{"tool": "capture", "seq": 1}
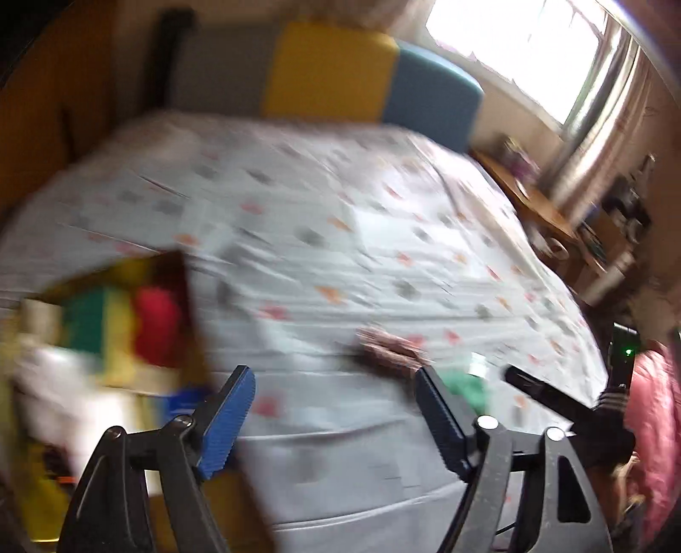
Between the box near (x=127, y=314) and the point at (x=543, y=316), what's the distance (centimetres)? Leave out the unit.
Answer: 64.6
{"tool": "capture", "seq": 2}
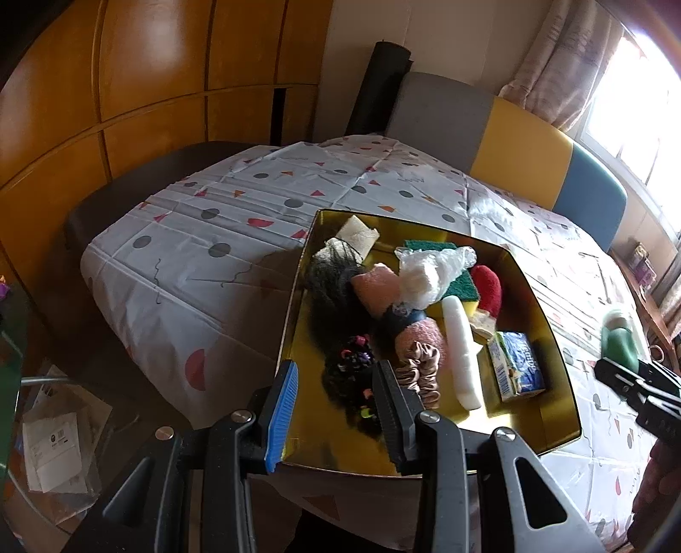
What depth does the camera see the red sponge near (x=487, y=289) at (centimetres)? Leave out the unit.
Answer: 27.1
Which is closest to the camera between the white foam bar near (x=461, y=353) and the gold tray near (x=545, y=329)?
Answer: white foam bar
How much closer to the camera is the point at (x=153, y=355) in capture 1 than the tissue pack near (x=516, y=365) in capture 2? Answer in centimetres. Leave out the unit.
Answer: 2.9
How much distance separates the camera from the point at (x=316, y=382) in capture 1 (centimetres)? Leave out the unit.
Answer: 23.1
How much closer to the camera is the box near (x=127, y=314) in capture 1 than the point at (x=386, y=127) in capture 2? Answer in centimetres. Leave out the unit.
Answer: 71.1
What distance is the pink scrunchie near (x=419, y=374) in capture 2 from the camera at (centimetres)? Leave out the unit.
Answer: 18.2
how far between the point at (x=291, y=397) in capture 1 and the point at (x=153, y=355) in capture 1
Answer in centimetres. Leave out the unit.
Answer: 12.6
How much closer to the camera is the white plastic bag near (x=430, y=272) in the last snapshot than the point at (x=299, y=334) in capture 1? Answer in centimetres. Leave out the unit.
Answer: 6.0
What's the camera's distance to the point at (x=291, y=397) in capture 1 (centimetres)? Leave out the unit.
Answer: 21.6
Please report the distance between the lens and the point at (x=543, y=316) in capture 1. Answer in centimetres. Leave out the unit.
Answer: 39.8
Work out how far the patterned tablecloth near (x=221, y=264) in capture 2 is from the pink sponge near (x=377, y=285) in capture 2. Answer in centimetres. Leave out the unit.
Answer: 18.1
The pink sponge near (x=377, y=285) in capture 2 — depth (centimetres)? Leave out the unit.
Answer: 22.8
